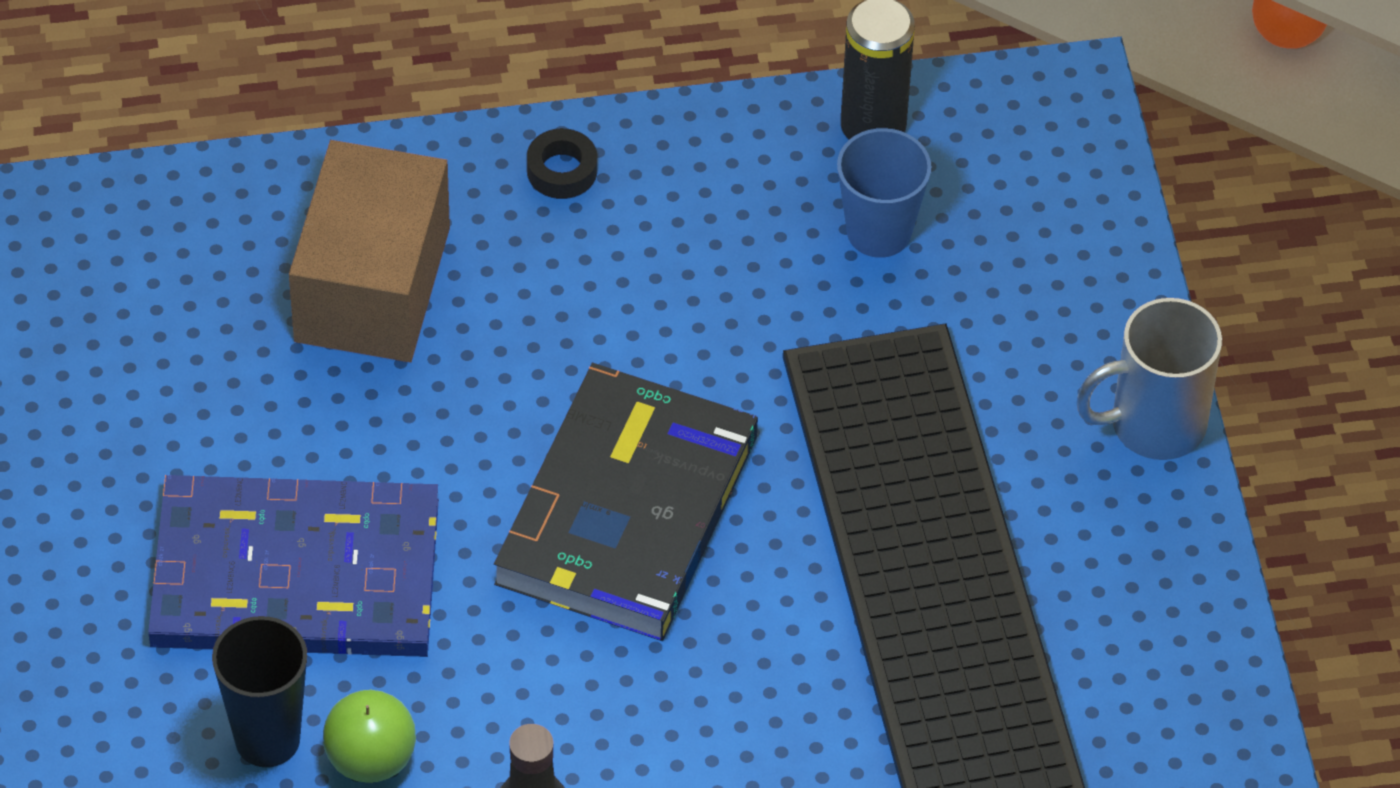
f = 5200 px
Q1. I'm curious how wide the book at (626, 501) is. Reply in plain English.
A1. 0.14 metres wide.

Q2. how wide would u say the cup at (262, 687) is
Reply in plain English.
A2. roughly 0.06 metres

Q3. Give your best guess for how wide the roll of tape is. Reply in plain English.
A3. Probably around 0.06 metres.

